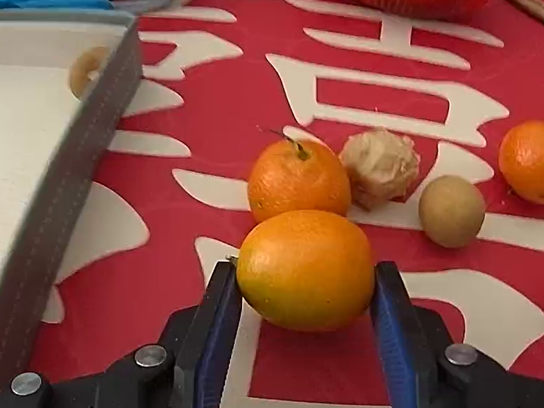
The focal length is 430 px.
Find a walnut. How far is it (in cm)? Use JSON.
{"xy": [381, 162], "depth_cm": 14.9}
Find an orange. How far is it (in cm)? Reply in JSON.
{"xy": [304, 265], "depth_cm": 10.3}
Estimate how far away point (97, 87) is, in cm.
14.6
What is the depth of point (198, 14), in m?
0.244
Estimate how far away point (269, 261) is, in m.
0.104
